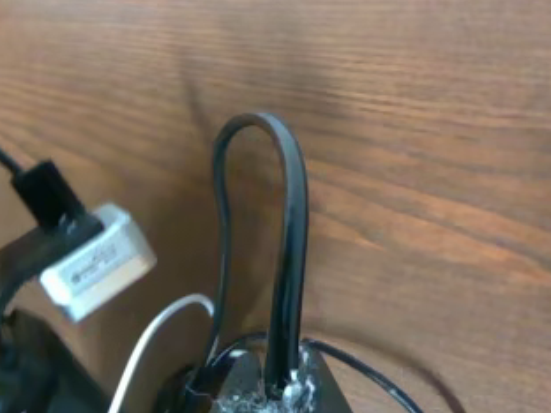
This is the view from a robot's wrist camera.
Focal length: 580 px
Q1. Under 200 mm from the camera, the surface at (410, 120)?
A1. No.

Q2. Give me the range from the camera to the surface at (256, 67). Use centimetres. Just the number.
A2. 38.2

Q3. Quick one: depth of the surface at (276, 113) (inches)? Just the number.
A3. 14.1

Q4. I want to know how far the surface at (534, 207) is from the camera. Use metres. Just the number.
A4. 0.267

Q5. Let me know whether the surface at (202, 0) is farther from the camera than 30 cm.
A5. Yes.

